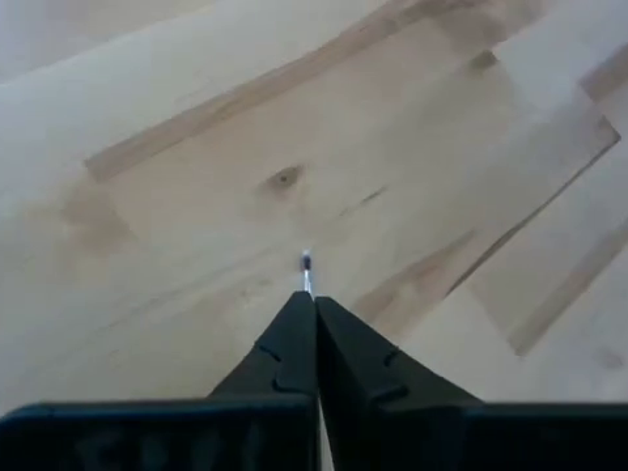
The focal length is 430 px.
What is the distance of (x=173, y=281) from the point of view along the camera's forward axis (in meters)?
0.15

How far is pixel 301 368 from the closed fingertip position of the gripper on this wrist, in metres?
0.04

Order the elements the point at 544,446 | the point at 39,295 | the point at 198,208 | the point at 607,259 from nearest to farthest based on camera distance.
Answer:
the point at 544,446 → the point at 39,295 → the point at 198,208 → the point at 607,259

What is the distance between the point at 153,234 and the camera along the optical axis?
15.8cm

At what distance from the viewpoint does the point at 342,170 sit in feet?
0.63

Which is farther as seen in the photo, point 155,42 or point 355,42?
point 355,42

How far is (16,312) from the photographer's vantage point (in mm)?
135

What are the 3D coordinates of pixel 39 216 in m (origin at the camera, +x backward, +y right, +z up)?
(-0.146, -0.100, 0.007)

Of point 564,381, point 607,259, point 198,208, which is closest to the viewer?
point 198,208

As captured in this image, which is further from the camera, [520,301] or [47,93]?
[520,301]

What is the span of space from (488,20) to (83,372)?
27.4cm

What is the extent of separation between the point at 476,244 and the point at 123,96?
0.17 m

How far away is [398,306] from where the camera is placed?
0.602 feet

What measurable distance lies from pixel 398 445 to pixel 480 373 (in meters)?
0.15

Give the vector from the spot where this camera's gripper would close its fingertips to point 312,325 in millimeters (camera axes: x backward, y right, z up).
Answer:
(24, -2, 2)

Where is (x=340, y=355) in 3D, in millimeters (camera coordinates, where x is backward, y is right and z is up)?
(-76, 5, -21)

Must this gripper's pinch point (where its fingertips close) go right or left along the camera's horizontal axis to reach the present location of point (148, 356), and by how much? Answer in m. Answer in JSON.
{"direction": "left", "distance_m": 0.060}

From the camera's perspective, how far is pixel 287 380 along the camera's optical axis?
0.06 m

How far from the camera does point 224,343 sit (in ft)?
0.51

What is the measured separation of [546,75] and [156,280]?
0.24 m

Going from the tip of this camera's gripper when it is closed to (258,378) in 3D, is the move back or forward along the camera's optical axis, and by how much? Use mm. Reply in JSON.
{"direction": "back", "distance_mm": 47}

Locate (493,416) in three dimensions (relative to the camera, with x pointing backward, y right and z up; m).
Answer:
(-0.037, 0.015, -0.016)

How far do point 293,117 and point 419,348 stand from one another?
4.53 inches

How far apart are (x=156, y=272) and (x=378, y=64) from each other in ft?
0.49

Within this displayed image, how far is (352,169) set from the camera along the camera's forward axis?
0.20 meters

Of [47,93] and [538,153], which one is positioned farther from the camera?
[538,153]

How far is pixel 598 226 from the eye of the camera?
0.771 ft
